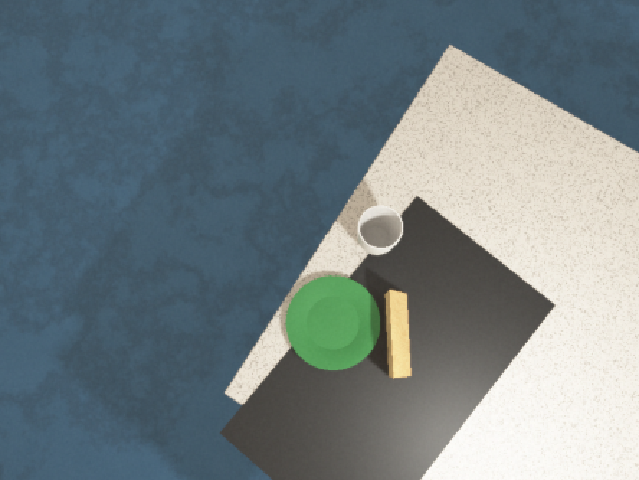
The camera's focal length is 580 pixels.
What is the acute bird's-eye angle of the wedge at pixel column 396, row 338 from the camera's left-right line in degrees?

roughly 88°

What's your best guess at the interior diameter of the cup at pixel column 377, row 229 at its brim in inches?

roughly 2.9 inches

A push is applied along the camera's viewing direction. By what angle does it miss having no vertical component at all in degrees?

roughly 78°

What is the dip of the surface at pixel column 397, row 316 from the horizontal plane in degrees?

roughly 60°

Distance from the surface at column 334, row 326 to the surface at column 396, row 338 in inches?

roughly 4.9 inches

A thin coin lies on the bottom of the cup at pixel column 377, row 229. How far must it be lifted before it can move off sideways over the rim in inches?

roughly 4.3 inches

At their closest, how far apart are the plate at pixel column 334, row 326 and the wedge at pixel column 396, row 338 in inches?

roughly 0.5 inches

